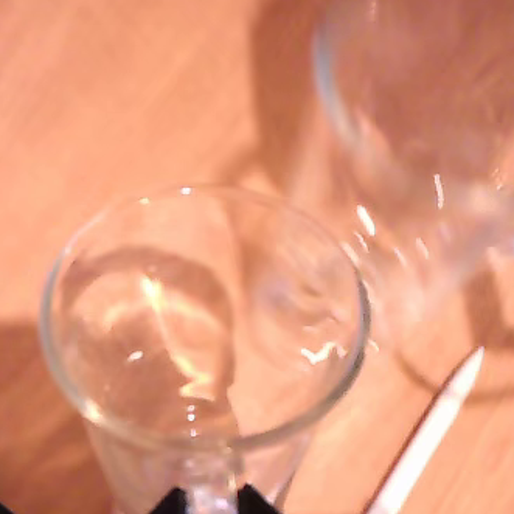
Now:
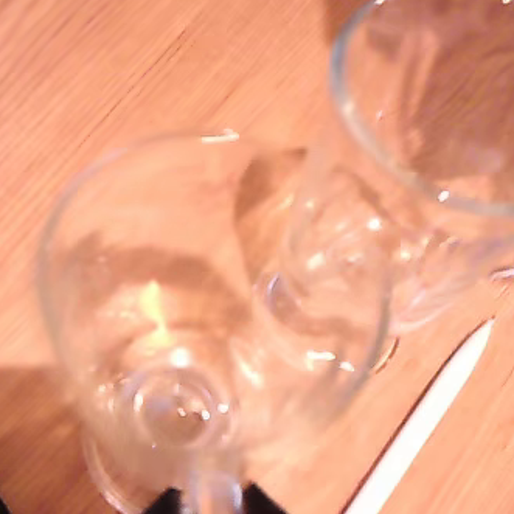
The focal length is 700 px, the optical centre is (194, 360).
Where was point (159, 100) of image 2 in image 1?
[163, 141]
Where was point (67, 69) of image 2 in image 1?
[74, 113]
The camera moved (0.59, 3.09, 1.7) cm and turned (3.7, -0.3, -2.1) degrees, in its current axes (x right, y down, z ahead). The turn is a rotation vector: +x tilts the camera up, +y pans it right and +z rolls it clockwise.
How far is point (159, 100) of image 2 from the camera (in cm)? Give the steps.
In image 1: (163, 141)
Lens distortion: small
Corrected for the turn = (163, 141) rotated by (-3.7, 0.3, 2.1) degrees = (174, 189)
Shift in y = 189 - 100 = 89 px
Pixels from centre = 189 - 360 = -171 px
Depth = (focal length * move down - pixels from centre * move ahead) / shift = (700 * 3.09 - (-171) * 1.7) / 89 = (2163 - (-290.7)) / 89 = 2453.7 / 89 = 27.6 cm
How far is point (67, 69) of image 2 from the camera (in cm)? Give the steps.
In image 1: (74, 113)
Lens distortion: small
Corrected for the turn = (74, 113) rotated by (-3.7, 0.3, 2.1) degrees = (88, 159)
Shift in y = 159 - 69 = 90 px
Pixels from centre = 159 - 360 = -201 px
Depth = (focal length * move down - pixels from centre * move ahead) / shift = (700 * 3.09 - (-201) * 1.7) / 90 = (2163 - (-341.7)) / 90 = 2504.7 / 90 = 27.8 cm
